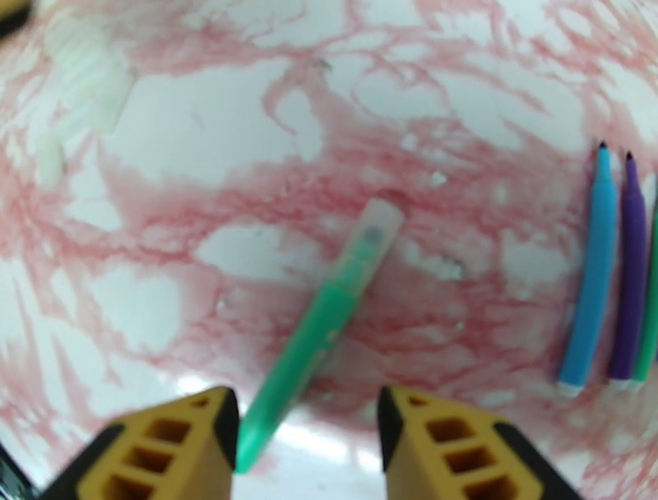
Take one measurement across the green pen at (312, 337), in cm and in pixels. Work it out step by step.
True span ~ 1.5 cm
Edges: (296, 328), (331, 348)
Span in pixels = sqrt((331 - 296)**2 + (348 - 328)**2) = 40 px
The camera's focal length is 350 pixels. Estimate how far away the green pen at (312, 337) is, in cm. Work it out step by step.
Depth = focal length * true span / span in pixels = 350 * 1.5 / 40 = 13.1 cm
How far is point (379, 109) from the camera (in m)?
0.140
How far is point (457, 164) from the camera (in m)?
0.133
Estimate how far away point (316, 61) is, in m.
0.146
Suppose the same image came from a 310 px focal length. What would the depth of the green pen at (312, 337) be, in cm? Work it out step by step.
Depth = focal length * true span / span in pixels = 310 * 1.5 / 40 = 11.6 cm
